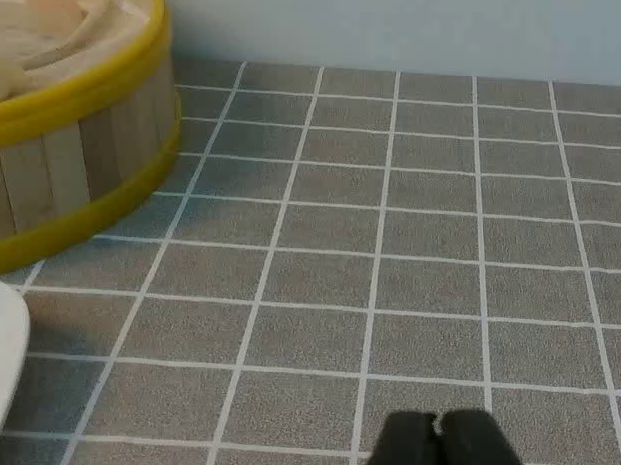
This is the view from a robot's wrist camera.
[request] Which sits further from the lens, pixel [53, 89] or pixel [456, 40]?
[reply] That would be pixel [456, 40].
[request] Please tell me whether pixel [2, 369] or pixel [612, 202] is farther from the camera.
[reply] Pixel [612, 202], it's more distant.
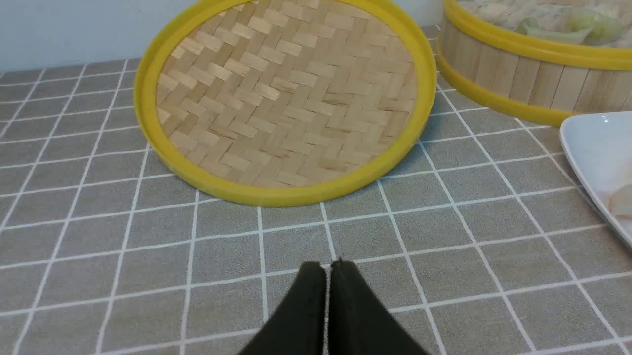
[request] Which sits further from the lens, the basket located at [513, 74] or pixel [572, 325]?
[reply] That would be the basket located at [513, 74].
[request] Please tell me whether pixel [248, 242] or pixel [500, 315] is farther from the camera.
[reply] Pixel [248, 242], it's more distant.
